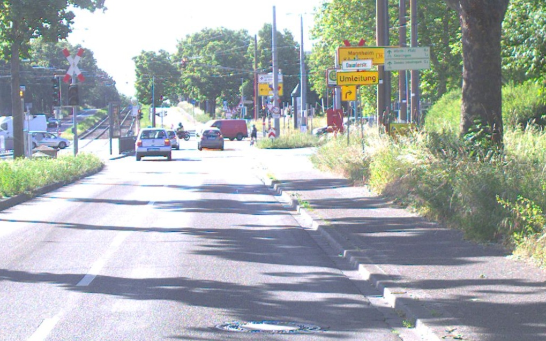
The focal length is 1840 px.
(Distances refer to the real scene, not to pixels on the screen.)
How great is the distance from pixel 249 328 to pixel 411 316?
1582 millimetres

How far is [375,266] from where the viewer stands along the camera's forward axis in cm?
1913

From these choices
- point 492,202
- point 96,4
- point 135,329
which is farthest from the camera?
point 96,4

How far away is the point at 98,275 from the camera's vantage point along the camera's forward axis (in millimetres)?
18254

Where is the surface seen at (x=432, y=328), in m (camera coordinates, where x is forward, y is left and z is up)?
(13.56, -1.17, -1.16)

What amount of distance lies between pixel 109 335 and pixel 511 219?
8232 mm

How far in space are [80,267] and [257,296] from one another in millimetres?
3842

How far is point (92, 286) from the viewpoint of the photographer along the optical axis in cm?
1703

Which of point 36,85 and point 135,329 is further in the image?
point 36,85

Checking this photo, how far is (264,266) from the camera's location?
19.3 metres

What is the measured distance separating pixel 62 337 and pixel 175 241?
10641 millimetres

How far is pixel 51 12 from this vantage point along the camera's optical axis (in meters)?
50.7

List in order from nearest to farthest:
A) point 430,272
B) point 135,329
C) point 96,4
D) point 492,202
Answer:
point 135,329
point 430,272
point 492,202
point 96,4

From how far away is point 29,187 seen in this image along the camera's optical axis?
38.2m

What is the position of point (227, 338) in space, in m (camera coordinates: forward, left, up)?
(12.95, 0.32, -1.18)

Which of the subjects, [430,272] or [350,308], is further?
[430,272]

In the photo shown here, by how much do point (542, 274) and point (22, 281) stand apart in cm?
495

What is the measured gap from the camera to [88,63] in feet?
217

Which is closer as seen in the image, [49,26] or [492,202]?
[492,202]

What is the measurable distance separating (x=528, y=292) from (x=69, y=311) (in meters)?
3.81

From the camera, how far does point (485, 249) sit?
66.6ft

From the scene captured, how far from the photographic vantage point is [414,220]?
26160mm

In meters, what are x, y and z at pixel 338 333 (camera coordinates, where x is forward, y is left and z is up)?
(13.23, -0.47, -1.17)
